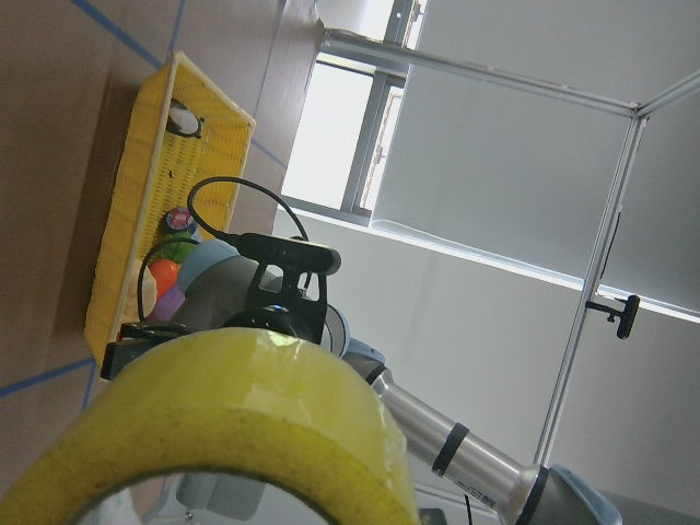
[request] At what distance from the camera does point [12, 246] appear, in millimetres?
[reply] 490 millimetres
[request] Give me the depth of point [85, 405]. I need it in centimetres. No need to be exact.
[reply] 70 centimetres
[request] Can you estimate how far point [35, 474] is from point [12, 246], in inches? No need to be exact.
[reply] 18 inches
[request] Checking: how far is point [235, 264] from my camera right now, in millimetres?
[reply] 530 millimetres
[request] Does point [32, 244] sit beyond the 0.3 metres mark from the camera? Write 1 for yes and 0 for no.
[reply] 1
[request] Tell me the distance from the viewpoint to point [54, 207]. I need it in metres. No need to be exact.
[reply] 0.53 metres
